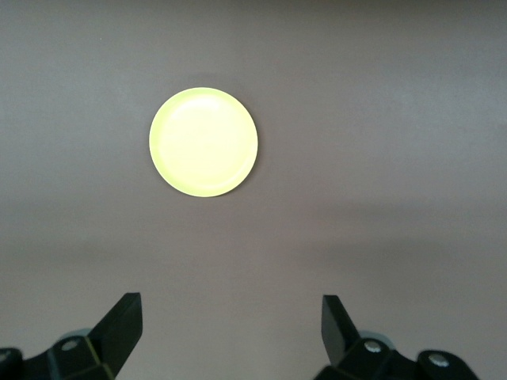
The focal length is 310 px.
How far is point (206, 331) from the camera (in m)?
0.593
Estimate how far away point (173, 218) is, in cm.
56.0
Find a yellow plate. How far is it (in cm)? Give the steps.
Location: (203, 141)
Endpoints: (203, 87), (203, 196)
Size in the image = 196 - 87 = 109 px
Actual size ≈ 18.6 cm
Distance from the camera = focal length * actual size / size in the image = 310 * 18.6 / 109 = 52.9 cm
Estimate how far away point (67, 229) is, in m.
0.564
